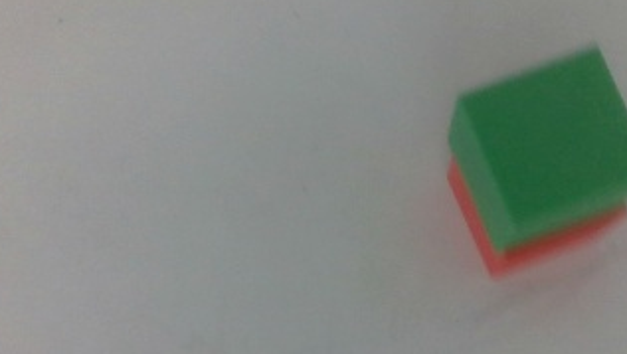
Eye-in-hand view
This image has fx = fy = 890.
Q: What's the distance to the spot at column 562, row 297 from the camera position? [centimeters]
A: 36.8 centimeters
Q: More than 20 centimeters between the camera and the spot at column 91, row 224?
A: Yep
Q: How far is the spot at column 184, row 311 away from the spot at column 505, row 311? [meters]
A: 0.135 meters
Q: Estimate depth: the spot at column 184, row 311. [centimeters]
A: 37.9 centimeters
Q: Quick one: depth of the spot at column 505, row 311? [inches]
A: 14.5 inches
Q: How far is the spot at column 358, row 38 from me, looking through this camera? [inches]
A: 16.2 inches
